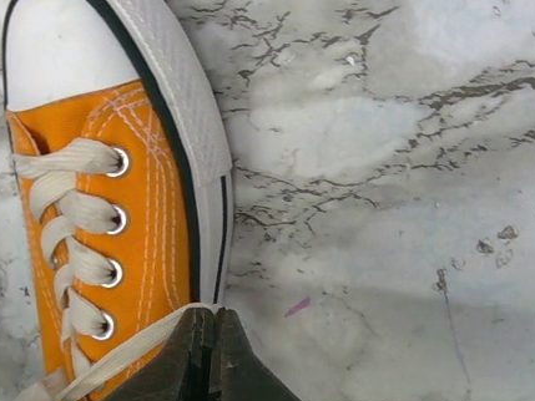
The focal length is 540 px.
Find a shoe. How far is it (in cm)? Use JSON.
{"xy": [120, 143], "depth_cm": 16.3}
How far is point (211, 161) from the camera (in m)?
0.176
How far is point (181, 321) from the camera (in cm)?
13.1
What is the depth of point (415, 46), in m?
0.157
